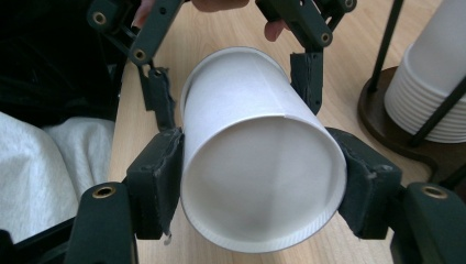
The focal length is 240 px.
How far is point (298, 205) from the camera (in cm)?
8.1
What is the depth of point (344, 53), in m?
0.283
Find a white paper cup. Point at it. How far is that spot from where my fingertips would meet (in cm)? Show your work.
Where the fingertips would meet: at (251, 145), depth ≈ 11.2 cm
White paper cup: at (264, 179), depth ≈ 7.7 cm
Forward = object depth - fingertip depth = 7.7 - 11.2 = -3.5 cm
Right of the fingertips ≈ 0.1 cm
Down from the fingertips ≈ 0.9 cm
Straight-line distance = sqrt(forward^2 + right^2 + down^2) = sqrt((-3.5)^2 + 0.1^2 + 0.9^2) = 3.6 cm
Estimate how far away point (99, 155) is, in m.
0.273
